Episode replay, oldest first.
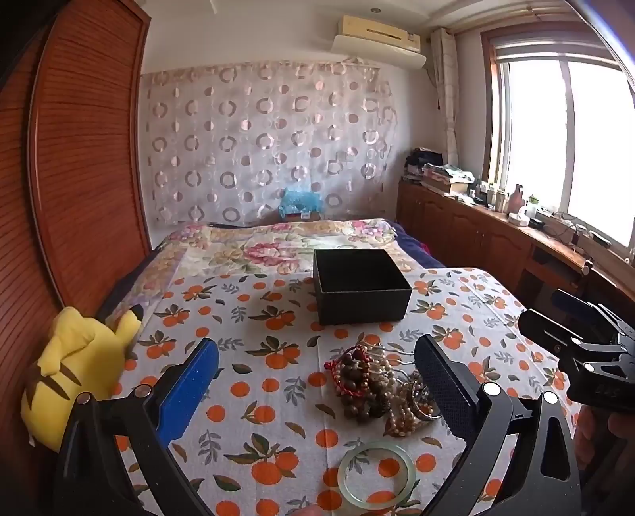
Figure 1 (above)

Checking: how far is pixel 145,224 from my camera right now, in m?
roughly 1.10 metres
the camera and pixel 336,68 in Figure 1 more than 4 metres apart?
no
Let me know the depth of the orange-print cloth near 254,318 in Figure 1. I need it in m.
roughly 0.34 metres
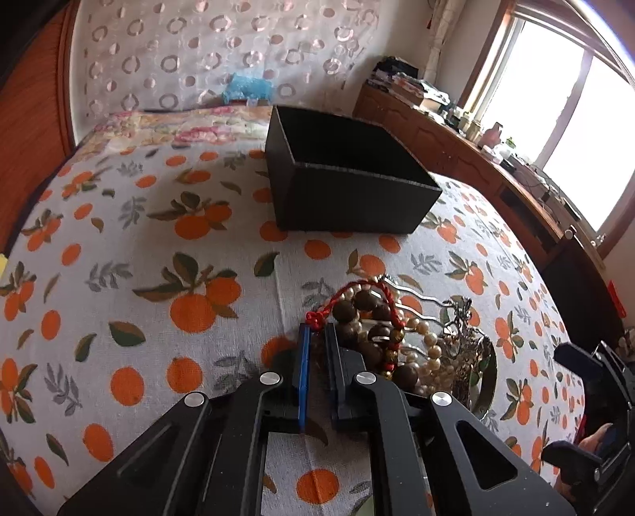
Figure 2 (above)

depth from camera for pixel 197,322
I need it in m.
roughly 0.12 metres
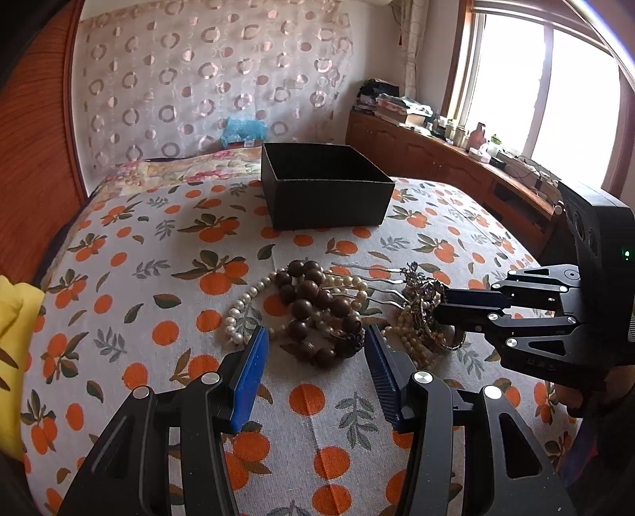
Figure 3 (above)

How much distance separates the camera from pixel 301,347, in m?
roughly 0.15 metres
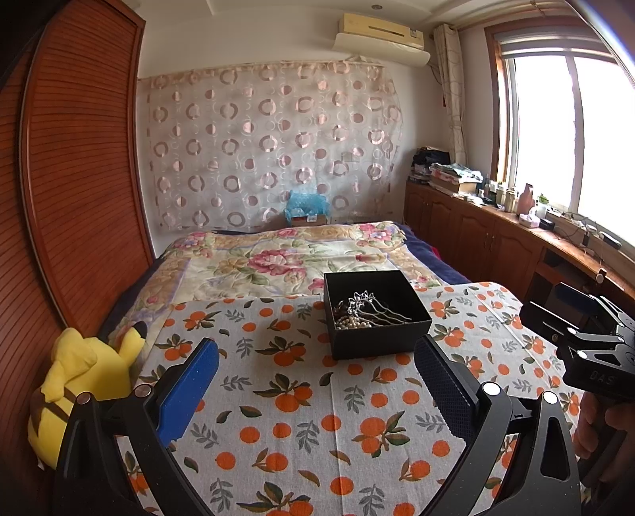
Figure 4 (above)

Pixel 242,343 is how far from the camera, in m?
roughly 0.32 metres
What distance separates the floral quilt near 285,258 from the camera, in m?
roughly 1.20 metres
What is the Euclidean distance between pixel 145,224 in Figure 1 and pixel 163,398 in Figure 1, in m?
roughly 1.41 metres
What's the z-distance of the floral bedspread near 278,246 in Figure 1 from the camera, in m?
roughly 1.28 metres
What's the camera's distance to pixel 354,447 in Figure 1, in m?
roughly 0.18 metres
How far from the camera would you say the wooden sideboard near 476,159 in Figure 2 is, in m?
roughly 1.05 metres
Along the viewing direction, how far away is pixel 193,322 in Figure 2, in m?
roughly 0.12 metres
